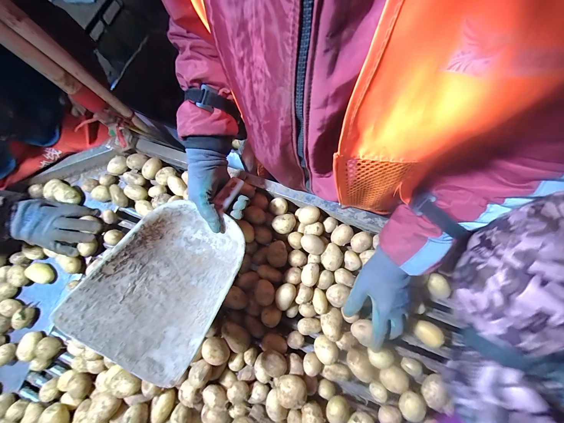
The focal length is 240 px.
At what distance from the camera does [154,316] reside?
357mm

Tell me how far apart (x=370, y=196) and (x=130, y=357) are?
15.16 inches

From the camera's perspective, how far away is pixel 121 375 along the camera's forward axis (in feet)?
1.38

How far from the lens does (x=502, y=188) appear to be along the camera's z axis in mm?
271

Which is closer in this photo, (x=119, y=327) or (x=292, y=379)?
(x=119, y=327)

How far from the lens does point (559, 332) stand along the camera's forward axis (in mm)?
239

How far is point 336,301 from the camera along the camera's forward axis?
45.8 centimetres

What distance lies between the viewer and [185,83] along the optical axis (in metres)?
0.38

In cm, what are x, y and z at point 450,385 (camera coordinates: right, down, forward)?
(20.8, 21.5, 29.9)

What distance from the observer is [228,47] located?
0.23m

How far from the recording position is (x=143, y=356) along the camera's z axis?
1.023 ft

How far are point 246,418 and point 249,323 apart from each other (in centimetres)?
15.6

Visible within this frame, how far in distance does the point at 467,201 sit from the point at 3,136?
0.83m

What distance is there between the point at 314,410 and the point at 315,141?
0.46 meters

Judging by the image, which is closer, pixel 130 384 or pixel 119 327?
pixel 119 327

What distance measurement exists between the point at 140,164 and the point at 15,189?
280mm

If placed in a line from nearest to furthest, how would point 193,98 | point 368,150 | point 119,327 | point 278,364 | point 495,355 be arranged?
1. point 368,150
2. point 495,355
3. point 119,327
4. point 193,98
5. point 278,364

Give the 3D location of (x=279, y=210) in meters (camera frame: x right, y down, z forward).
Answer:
(-0.006, -0.003, 0.510)

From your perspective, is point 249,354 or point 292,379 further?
point 249,354

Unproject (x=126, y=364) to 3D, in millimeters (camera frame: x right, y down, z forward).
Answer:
(-192, 189, 299)

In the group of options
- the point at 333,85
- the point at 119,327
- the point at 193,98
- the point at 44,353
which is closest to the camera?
the point at 333,85

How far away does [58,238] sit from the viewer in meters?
0.52

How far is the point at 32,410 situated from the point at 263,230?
568mm
